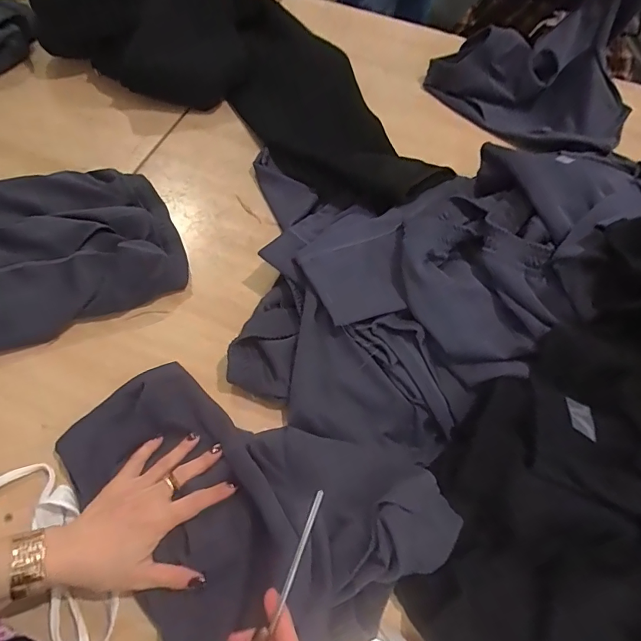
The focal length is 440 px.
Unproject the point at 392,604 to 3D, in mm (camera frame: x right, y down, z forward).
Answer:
(66, 267, 433)

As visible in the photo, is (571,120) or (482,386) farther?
(571,120)

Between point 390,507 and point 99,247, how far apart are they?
44.4 centimetres

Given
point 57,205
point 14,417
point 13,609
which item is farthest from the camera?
point 57,205

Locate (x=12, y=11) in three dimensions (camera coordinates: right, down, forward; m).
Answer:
(-0.551, -0.552, 0.728)

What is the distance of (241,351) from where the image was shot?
1.683 ft

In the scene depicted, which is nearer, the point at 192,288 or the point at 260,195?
the point at 192,288

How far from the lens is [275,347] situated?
51.9 cm

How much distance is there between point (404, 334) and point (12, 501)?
0.44m

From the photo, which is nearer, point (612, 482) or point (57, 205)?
point (612, 482)

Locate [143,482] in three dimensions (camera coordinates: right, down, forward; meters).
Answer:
(-0.176, 0.160, 0.429)

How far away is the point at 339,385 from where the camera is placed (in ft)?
1.62

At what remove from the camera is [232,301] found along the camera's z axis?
1.872 ft

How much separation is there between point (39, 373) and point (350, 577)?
397 mm

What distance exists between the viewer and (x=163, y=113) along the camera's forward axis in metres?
0.73

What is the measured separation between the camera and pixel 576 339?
486mm

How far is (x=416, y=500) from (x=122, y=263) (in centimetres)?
41.9

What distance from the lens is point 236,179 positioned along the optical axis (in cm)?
67.2

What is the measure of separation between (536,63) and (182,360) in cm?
76.6

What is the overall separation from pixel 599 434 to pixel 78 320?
1.882 ft

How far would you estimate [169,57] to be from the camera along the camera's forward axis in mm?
784

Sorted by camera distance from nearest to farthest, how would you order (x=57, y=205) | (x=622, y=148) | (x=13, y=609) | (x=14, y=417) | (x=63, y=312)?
(x=13, y=609) < (x=14, y=417) < (x=63, y=312) < (x=57, y=205) < (x=622, y=148)

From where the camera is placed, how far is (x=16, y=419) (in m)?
0.46
